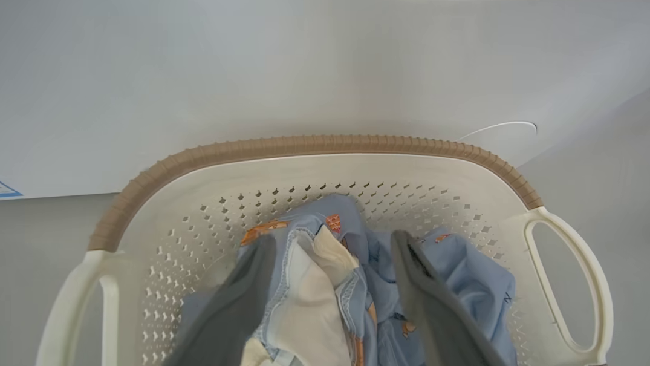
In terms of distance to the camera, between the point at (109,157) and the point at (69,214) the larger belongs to the point at (69,214).
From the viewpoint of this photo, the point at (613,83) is 20 cm away.
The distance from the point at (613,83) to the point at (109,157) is 34 cm.
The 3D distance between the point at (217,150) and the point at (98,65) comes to 7 cm.
